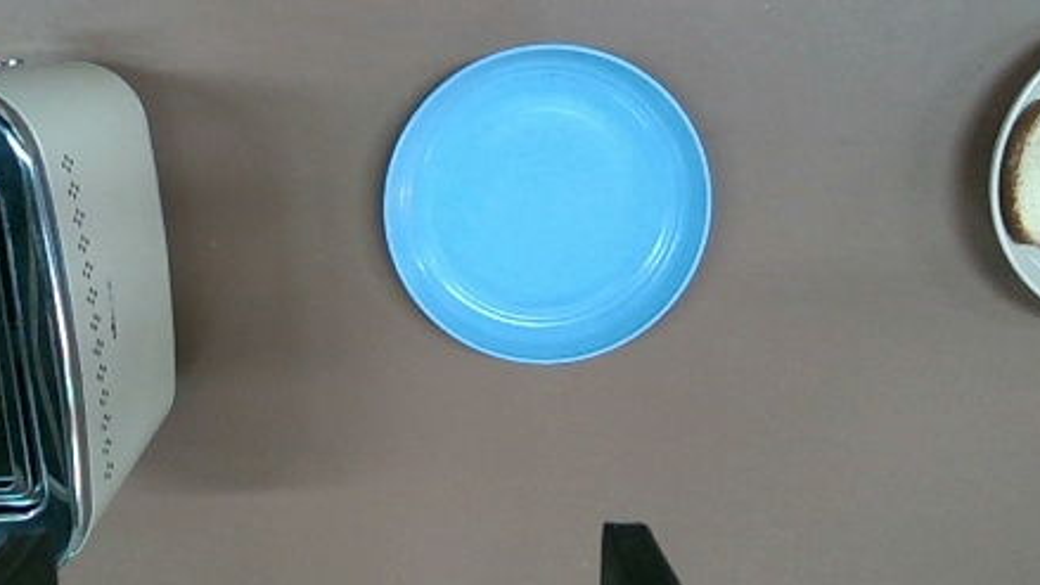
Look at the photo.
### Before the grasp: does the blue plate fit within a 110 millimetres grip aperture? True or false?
False.

